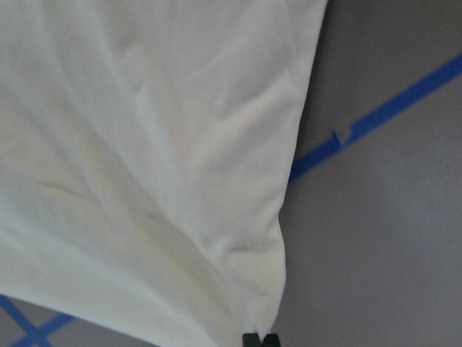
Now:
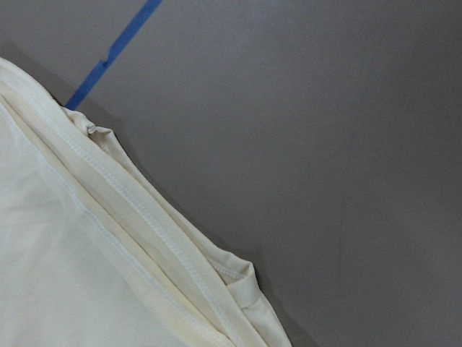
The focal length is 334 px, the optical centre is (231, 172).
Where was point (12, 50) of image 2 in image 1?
out of view
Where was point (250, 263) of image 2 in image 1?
out of view
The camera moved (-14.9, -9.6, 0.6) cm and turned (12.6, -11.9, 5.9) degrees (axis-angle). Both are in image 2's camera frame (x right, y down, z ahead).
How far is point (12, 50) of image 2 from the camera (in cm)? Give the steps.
Same point in image 1: out of view, so can't triangulate
Depth ≈ 29.0 cm
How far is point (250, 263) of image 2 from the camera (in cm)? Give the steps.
Same point in image 1: out of view, so can't triangulate
Depth ≈ 24.2 cm
